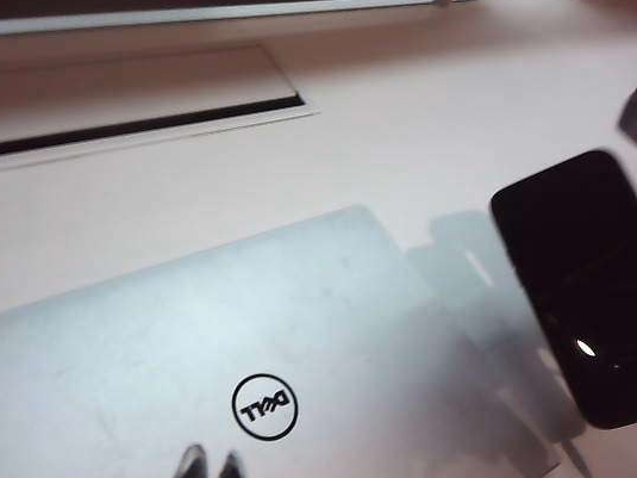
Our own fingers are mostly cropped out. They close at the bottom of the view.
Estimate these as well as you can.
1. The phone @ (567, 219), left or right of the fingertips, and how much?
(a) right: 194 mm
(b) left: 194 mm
a
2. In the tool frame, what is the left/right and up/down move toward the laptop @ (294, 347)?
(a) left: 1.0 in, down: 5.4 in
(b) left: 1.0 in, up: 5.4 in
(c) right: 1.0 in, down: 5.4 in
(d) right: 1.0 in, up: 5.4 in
c
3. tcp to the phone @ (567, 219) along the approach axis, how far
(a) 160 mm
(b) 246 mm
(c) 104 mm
b
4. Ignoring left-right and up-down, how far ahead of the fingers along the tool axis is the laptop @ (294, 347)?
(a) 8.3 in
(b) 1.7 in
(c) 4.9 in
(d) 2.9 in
a
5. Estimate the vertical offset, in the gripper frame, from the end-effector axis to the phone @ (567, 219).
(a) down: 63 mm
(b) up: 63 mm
a
